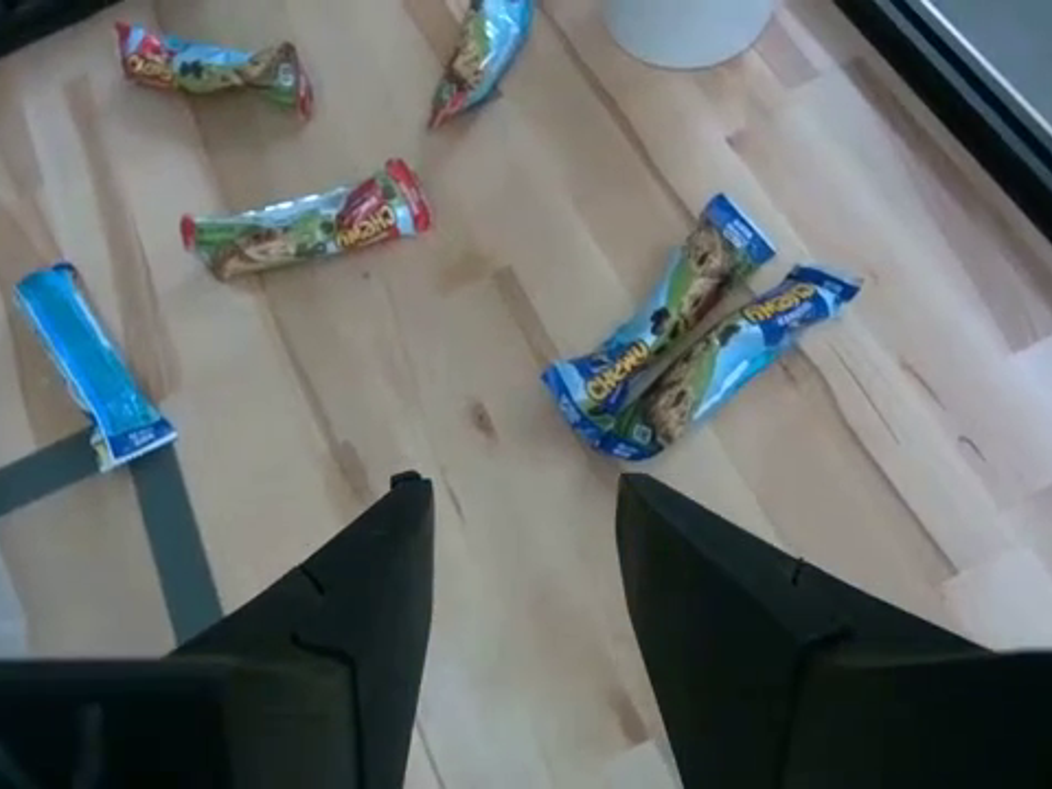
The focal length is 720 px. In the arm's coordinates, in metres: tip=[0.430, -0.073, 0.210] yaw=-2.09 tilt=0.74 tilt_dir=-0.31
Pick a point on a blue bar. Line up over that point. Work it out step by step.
Blue bar: at (95, 362)
Where the gripper would land: (585, 608)
Offset right in the image: about -0.235 m
Offset up in the image: about 0.118 m
Image right, in the arm's axes = (cos(yaw), sin(yaw)) = (cos(-2.09), sin(-2.09)) = (-0.496, -0.868)
Image up, in the arm's axes = (-sin(yaw), cos(yaw)) = (0.868, -0.496)
Move = offset right * image right + offset up * image up = -0.235 * (-0.496, -0.868) + 0.118 * (0.868, -0.496) = (0.219, 0.145) m
New position = tip + move = (0.430, -0.073) + (0.219, 0.145) = (0.649, 0.072) m
Distance to move = sqrt(0.219^2 + 0.145^2) = 0.263 m
Lined up before moving (within 0.02 m)? 0.263 >= 0.02, so no
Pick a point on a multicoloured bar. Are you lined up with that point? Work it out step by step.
Multicoloured bar: at (312, 220)
Where the gripper would land: (585, 608)
Offset right in the image: about -0.129 m
Offset up in the image: about 0.193 m
Image right, in the arm's axes = (cos(yaw), sin(yaw)) = (cos(-2.09), sin(-2.09)) = (-0.496, -0.868)
Image up, in the arm's axes = (-sin(yaw), cos(yaw)) = (0.868, -0.496)
Move = offset right * image right + offset up * image up = -0.129 * (-0.496, -0.868) + 0.193 * (0.868, -0.496) = (0.232, 0.016) m
New position = tip + move = (0.430, -0.073) + (0.232, 0.016) = (0.662, -0.057) m
Distance to move = sqrt(0.232^2 + 0.016^2) = 0.233 m
Lined up (within 0.02 m)? 0.233 >= 0.02, so no
